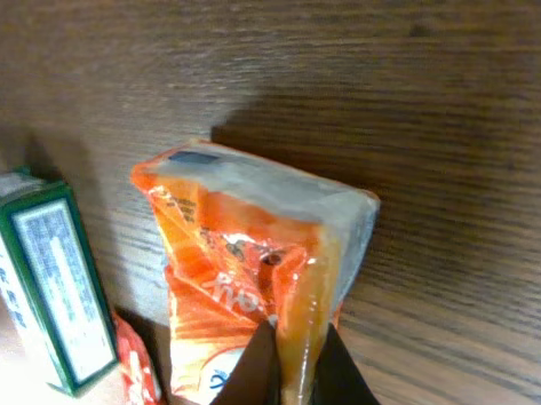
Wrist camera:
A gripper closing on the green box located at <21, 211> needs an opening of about 3.8 cm.
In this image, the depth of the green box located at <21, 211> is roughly 13.2 cm.
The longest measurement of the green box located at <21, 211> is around 9.8 cm.
